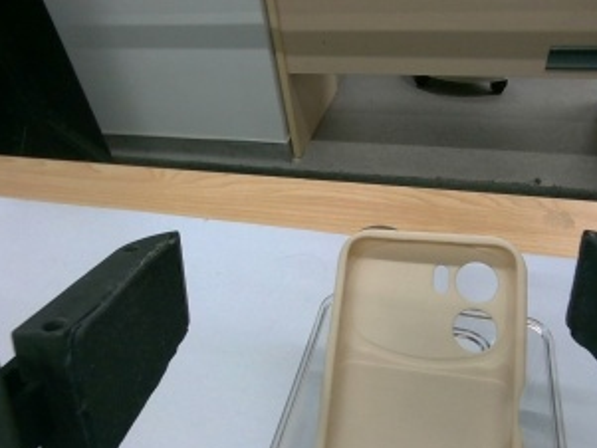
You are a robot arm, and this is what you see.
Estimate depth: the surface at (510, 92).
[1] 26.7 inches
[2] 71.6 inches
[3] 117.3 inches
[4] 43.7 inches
[2]
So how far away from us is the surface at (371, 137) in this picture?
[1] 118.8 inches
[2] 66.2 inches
[2]
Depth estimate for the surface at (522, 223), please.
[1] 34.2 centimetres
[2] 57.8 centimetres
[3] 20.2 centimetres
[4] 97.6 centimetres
[1]
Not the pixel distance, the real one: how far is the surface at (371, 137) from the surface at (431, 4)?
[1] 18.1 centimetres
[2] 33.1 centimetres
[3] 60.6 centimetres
[3]
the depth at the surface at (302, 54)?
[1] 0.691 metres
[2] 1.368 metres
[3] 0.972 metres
[2]
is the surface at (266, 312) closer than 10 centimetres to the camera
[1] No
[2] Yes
[1]
